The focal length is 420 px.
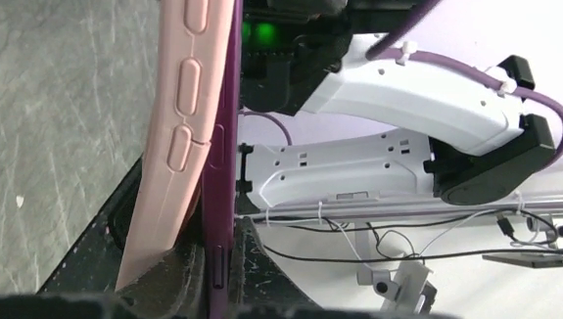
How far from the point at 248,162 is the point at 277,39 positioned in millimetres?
230

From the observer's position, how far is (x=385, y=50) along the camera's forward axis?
0.312 m

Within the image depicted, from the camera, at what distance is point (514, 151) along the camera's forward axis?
353mm

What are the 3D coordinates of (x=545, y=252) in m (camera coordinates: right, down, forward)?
(0.429, 0.153, 0.720)

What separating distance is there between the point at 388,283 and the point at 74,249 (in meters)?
0.676

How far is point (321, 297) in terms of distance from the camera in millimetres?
1222

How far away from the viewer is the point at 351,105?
12.47 inches

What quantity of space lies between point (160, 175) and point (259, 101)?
0.636 feet

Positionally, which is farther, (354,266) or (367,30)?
(354,266)

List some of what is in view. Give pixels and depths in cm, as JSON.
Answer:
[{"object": "pink case", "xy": [182, 102], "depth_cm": 8.6}]

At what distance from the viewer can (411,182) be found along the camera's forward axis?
0.427 meters

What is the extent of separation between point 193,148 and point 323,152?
0.369m

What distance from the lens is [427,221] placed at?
0.836 meters

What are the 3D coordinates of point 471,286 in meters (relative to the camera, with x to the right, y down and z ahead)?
(0.505, 0.340, 1.164)

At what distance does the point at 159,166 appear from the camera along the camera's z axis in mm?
93

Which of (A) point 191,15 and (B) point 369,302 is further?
(B) point 369,302

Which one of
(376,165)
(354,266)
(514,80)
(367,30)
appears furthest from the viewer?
(354,266)

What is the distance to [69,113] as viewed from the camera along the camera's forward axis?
0.401 m
